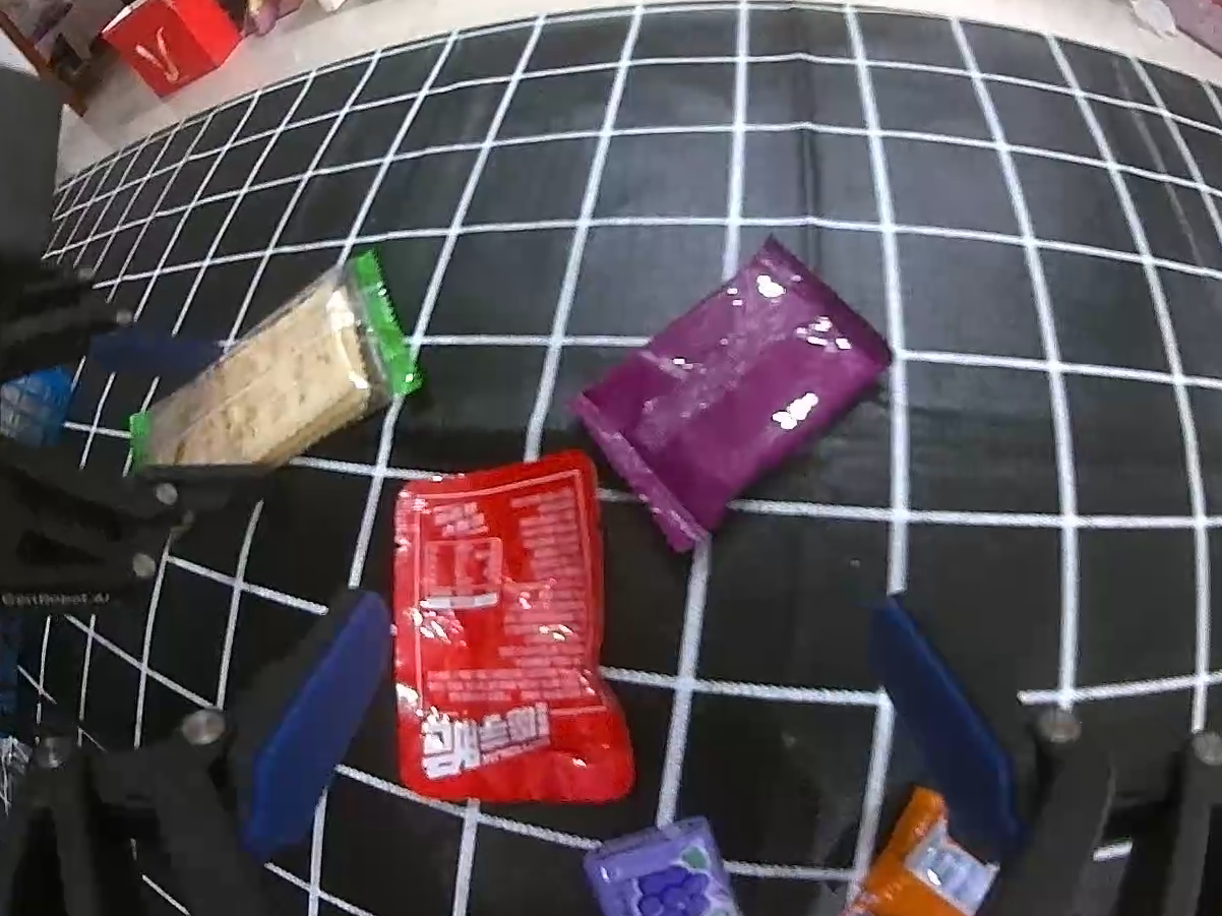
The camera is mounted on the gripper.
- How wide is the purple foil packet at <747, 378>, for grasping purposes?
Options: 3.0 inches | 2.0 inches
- 2.0 inches
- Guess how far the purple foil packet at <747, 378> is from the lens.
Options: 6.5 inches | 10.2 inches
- 6.5 inches
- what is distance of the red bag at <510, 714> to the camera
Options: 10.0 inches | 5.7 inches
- 5.7 inches
